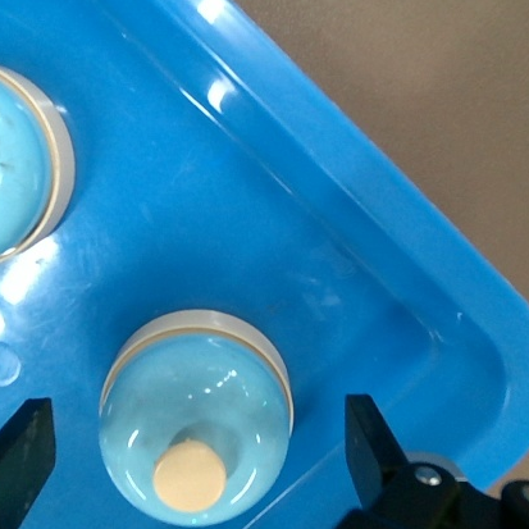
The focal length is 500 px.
Measured from the fingertips in the gripper frame, the tray @ (233, 196) lies 11 millimetres to the right, 69 millimetres up and 6 millimetres forward.
